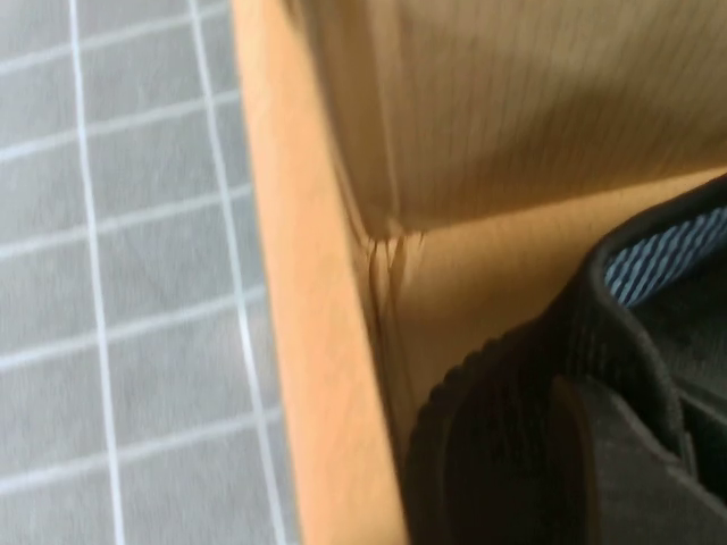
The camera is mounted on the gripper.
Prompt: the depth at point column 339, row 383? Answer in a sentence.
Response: It's about 0.102 m away.

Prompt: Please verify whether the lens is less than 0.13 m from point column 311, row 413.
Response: Yes

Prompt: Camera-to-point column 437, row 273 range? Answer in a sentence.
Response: Its depth is about 0.228 m.

